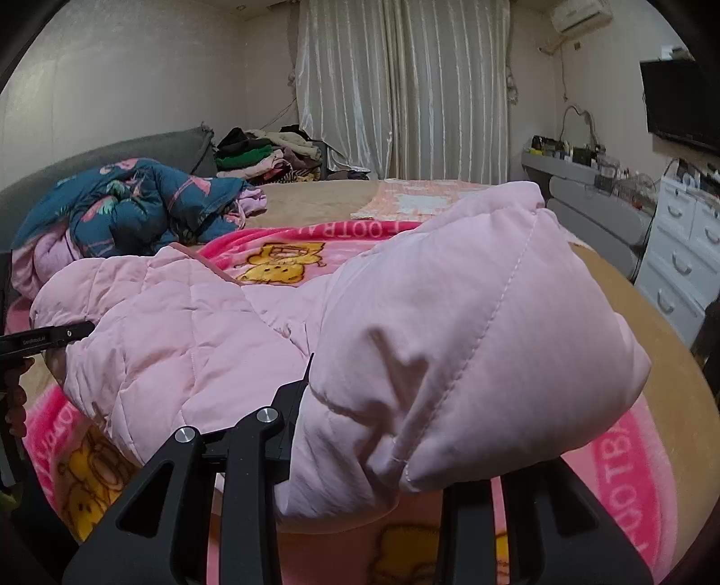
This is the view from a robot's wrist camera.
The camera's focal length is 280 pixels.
<question>Is there a peach cloth in view?</question>
<answer>yep</answer>
<question>Which is at less depth: the spot at (299, 481) or the spot at (394, 207)? Tell me briefly.</question>
<answer>The spot at (299, 481) is nearer the lens.</answer>
<question>I want to know how far the spot at (407, 289) is from the camera. Tell me briefly.</question>
<answer>Somewhere near 62 millimeters.</answer>
